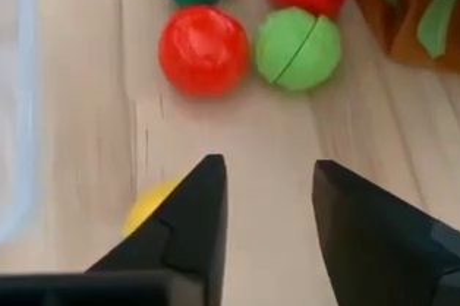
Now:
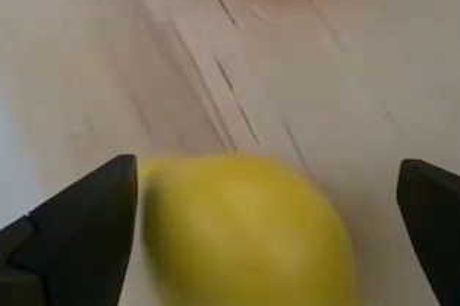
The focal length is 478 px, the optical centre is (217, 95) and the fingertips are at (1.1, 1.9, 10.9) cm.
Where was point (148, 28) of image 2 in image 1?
[122, 100]
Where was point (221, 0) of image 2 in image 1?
[161, 104]
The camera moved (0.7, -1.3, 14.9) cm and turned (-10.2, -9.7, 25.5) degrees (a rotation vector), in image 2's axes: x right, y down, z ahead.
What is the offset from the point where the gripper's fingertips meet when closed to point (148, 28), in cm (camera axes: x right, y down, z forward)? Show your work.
Same point in image 1: (122, 100)
Lens distortion: small
Without the rotation = (122, 100) rotated by (10.2, 9.7, -25.5) degrees = (194, 40)
Parallax in x = 194 - 148 = 46 px
Pixels from centre = 194 - 217 = -23 px
Depth = (focal length × move right - pixels from centre × move ahead) / parallax = (478 × 0.7 - (-23) × 14.9) / 46 = (334.6 - (-342.7)) / 46 = 677.3 / 46 = 14.7 cm
Right of the camera = (x - centre x) × depth / focal length = (148 - 217) × 14.7 / 478 = -2.1 cm
Down from the camera = (y - centre y) × depth / focal length = (28 - 95) × 14.7 / 478 = -2.1 cm
Offset = (right, down, depth) - fingertips = (-2.1, -2.1, 14.7) - (1.1, 1.9, 10.9) = (-3.2, -4.0, 3.8) cm
Between the fingers? no
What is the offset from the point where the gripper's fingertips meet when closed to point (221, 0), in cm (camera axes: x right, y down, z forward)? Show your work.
Same point in image 1: (161, 104)
Lens distortion: small
Without the rotation = (161, 104) rotated by (10.2, 9.7, -25.5) degrees = (230, 27)
Parallax in y = 27 - 0 = 27 px
Pixels from centre = 27 - 95 = -68 px
Depth = (focal length × move down - pixels from centre × move ahead) / parallax = (478 × (-1.3) - (-68) × 14.9) / 27 = (-621.4 - (-1013.2)) / 27 = 391.8 / 27 = 14.5 cm
Right of the camera = (x - centre x) × depth / focal length = (221 - 217) × 14.5 / 478 = 0.1 cm
Down from the camera = (y - centre y) × depth / focal length = (0 - 95) × 14.5 / 478 = -2.9 cm
Offset = (right, down, depth) - fingertips = (0.1, -2.9, 14.5) - (1.1, 1.9, 10.9) = (-1.0, -4.8, 3.6) cm
Between the fingers? no
